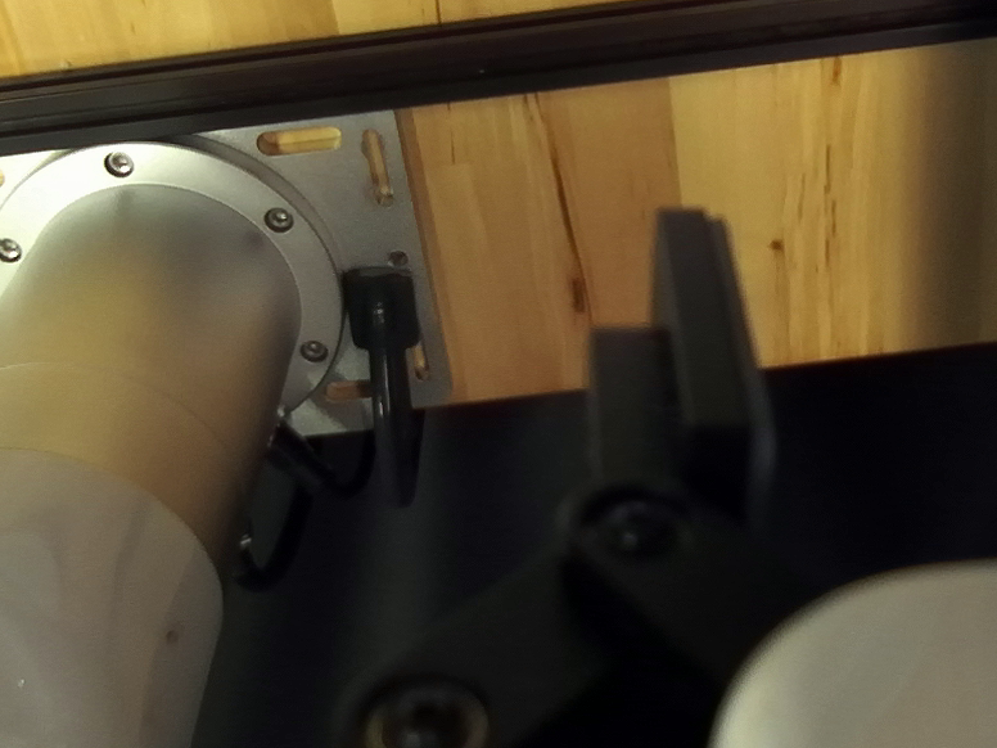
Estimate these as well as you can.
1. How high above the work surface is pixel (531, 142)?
0.0 centimeters
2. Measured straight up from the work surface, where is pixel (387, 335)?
1.7 centimeters
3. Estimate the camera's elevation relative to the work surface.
42.5 centimeters
